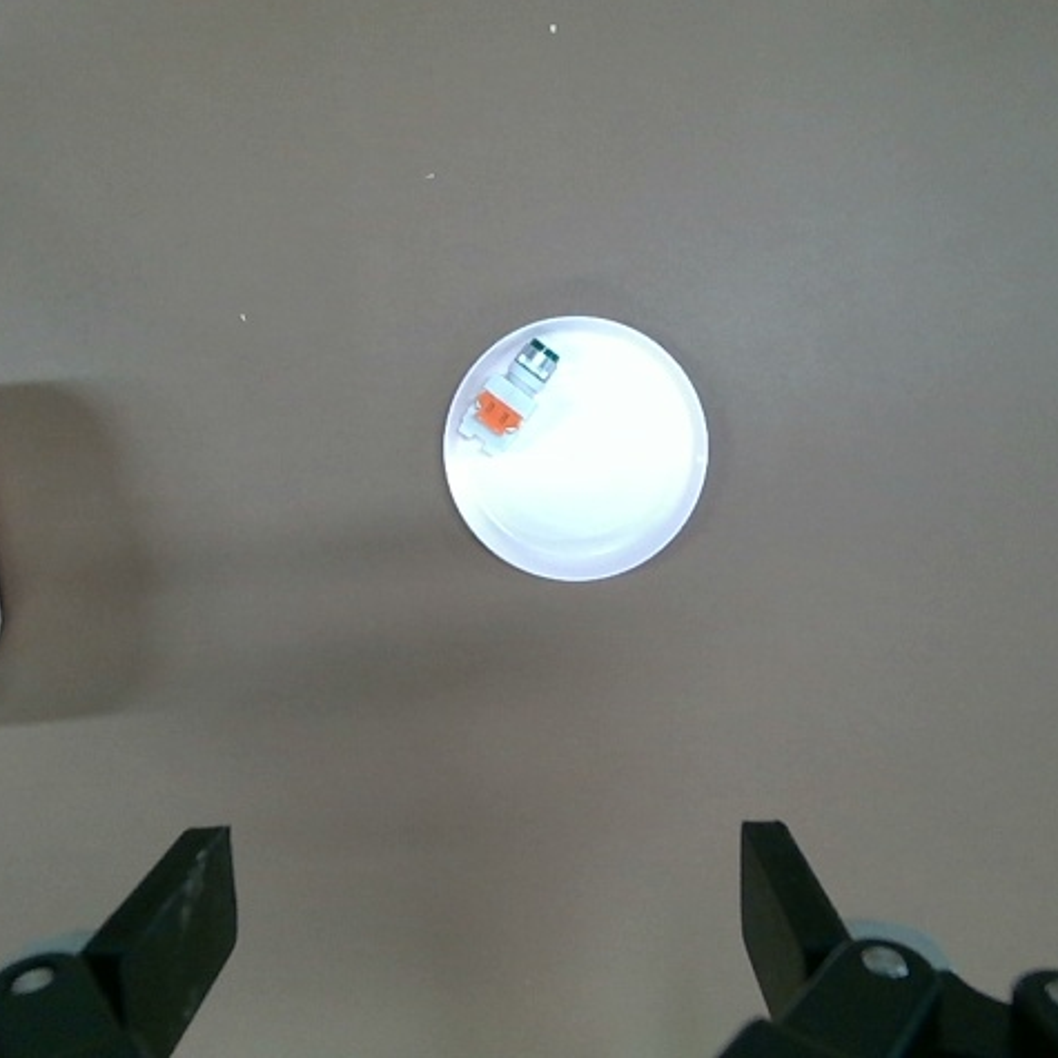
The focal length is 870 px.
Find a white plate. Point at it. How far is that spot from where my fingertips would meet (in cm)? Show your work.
Where the fingertips would meet: at (487, 840), depth ≈ 16.4 cm
White plate: at (595, 484), depth ≈ 61.9 cm
Forward = object depth - fingertip depth = 61.9 - 16.4 = 45.5 cm
Right of the fingertips ≈ 4.8 cm
Down from the fingertips ≈ -9.0 cm
Straight-line distance = √(forward² + right² + down²) = √(45.5² + 4.8² + (-9.0)²) = 46.6 cm
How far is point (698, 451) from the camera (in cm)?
60.3
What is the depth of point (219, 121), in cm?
60.1
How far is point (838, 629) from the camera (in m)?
0.63
